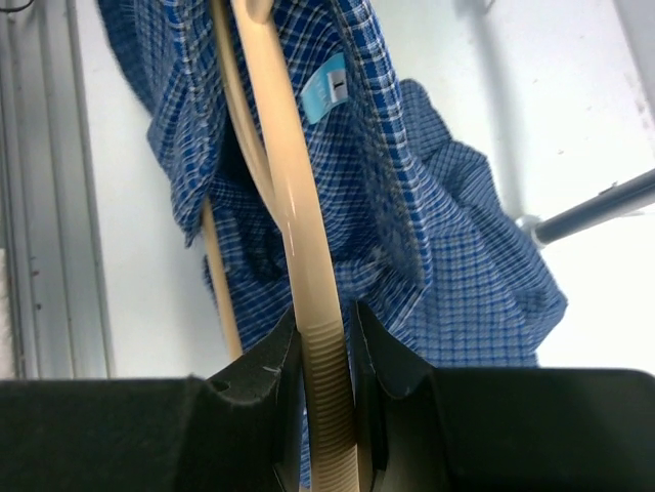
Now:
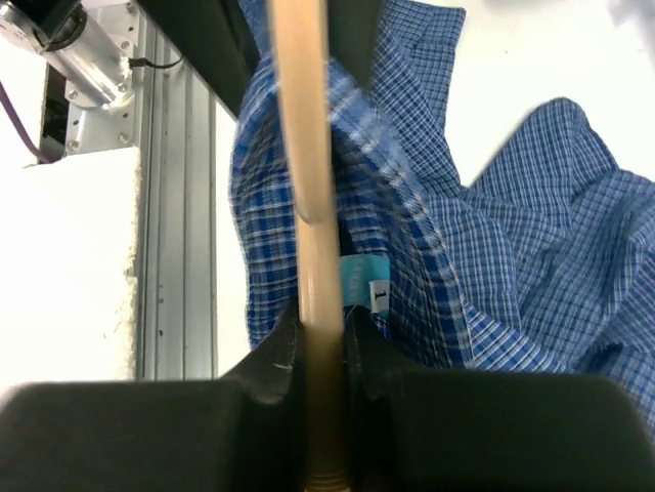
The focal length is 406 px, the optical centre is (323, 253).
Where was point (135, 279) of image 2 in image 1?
[1, 251]
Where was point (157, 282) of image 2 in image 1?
[28, 254]
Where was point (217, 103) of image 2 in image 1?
[82, 61]
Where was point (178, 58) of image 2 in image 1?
[26, 3]
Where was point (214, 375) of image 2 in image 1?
[107, 340]
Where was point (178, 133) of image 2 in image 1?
[36, 92]
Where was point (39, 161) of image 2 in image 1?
out of view
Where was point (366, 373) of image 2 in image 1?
on the gripper
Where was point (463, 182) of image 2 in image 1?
hidden
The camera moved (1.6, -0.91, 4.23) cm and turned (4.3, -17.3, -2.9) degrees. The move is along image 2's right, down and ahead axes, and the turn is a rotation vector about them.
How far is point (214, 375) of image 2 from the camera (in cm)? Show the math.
In image 1: (107, 340)
Lens distortion: small
Without the rotation = (107, 340) rotated by (-4.3, 17.3, 2.9) degrees = (240, 355)
Parallax in x = 240 - 214 = 26 px
Pixels from centre = 240 - 323 = -83 px
Depth = (focal length * move right - pixels from centre * move ahead) / parallax = (406 * 1.6 - (-83) * 4.23) / 26 = (649.6 - (-351.09)) / 26 = 1000.69 / 26 = 38.5 cm
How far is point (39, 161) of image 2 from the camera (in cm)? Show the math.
In image 1: out of view, so can't triangulate
Depth by eye: about 46.4 cm
